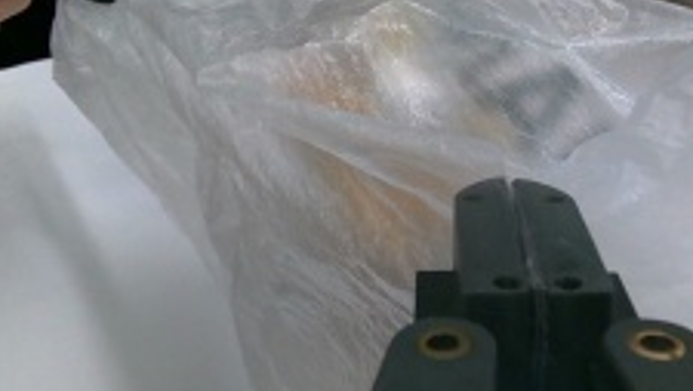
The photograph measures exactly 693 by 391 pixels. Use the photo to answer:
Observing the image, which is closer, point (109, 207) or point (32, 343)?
point (32, 343)

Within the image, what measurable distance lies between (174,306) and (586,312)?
313 mm

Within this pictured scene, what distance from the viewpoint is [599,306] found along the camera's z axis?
75 mm

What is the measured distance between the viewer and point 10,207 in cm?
44.1

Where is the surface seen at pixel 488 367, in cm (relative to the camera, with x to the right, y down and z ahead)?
(1.4, 1.7, 6.6)

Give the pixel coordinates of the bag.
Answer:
(414, 84)

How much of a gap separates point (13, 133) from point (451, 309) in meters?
0.496

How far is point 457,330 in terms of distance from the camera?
73 millimetres

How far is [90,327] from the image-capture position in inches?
14.04

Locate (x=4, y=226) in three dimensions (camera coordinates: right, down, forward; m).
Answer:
(-0.197, 0.018, 0.427)

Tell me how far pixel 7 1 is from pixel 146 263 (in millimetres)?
157

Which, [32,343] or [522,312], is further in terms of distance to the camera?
[32,343]

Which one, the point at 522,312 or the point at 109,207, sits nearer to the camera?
the point at 522,312

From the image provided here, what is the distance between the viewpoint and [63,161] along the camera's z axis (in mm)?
477

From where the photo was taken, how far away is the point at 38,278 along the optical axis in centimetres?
38.9

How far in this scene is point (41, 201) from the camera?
0.444m

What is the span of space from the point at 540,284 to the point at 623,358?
16 mm

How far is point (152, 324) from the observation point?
35.4 centimetres
